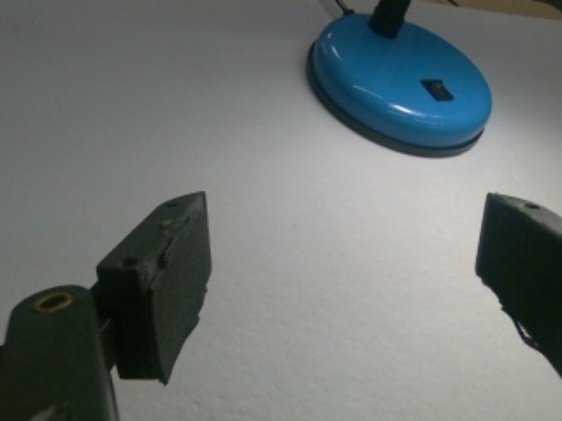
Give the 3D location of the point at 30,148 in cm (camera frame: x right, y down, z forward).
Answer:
(-11.6, -2.9, 18.5)

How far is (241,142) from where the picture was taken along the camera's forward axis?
0.216 metres

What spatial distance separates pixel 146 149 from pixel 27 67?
3.44 inches

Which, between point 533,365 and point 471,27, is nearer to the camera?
point 533,365

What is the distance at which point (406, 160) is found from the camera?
239 mm

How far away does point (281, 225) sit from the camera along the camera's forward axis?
188 millimetres

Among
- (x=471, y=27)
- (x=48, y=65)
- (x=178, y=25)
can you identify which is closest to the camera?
(x=48, y=65)

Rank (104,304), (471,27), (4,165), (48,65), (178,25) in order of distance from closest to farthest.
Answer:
(104,304) → (4,165) → (48,65) → (178,25) → (471,27)

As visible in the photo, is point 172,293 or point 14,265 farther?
point 14,265

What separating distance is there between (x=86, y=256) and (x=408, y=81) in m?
0.215

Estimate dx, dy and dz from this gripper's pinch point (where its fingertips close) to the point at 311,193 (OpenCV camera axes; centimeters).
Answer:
(0.0, -1.1, 9.3)

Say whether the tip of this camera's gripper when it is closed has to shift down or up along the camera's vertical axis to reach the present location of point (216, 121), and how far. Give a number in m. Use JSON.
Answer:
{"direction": "up", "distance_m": 0.053}

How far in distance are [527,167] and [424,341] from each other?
0.178 m

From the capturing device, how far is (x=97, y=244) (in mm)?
162

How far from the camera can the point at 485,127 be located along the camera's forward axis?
285 mm

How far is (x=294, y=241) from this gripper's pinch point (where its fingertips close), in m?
0.075

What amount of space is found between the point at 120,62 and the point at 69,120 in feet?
0.192

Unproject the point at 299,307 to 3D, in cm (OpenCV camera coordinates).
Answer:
(0.8, 4.2, 16.3)

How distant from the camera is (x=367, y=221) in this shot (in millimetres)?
200

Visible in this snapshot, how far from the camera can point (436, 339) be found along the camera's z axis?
167 millimetres

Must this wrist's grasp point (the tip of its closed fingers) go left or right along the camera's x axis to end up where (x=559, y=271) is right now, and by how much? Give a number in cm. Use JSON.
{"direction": "right", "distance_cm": 3.6}

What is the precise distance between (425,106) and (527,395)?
16.9 cm

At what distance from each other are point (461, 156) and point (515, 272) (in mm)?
194

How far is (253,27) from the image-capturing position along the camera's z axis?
0.975ft

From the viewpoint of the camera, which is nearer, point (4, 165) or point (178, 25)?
point (4, 165)

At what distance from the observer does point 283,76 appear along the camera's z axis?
26.5 centimetres

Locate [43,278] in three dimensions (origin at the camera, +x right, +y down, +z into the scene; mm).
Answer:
(-90, 26, 150)
